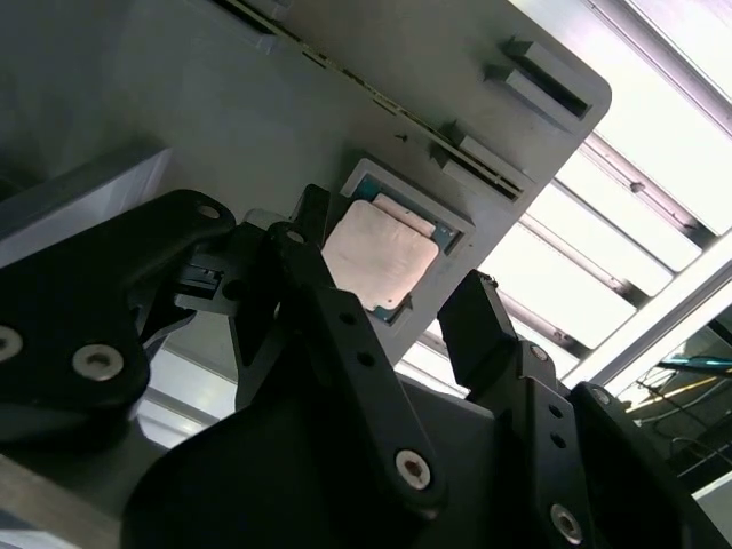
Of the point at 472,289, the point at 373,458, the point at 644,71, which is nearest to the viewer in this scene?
the point at 373,458

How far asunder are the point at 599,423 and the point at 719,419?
1682mm

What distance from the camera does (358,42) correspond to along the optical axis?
0.168 metres

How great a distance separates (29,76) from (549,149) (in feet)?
0.686

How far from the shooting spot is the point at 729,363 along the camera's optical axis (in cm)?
117.5

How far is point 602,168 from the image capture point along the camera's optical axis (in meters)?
0.198

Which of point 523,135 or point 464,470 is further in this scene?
point 523,135

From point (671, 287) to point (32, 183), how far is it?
0.302 metres

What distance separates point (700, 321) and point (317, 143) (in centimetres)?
21.4

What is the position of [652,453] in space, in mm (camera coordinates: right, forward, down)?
(64, 99, 40)

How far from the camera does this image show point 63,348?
62mm

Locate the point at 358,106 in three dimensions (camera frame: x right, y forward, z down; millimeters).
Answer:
(-2, 179, -65)

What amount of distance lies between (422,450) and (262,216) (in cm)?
8.5

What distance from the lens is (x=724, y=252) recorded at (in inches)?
8.48

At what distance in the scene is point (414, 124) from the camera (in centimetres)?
16.5

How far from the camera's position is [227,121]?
18.1cm

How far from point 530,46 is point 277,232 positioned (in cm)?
10.7

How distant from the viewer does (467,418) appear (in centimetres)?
9.0

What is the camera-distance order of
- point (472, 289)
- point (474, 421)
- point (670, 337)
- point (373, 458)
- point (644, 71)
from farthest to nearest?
point (670, 337) → point (644, 71) → point (472, 289) → point (474, 421) → point (373, 458)

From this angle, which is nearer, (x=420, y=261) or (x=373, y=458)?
(x=373, y=458)

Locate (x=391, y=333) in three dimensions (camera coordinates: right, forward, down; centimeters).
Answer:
(1.3, 21.4, 2.9)

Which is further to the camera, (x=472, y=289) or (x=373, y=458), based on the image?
(x=472, y=289)

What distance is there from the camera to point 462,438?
3.32 inches
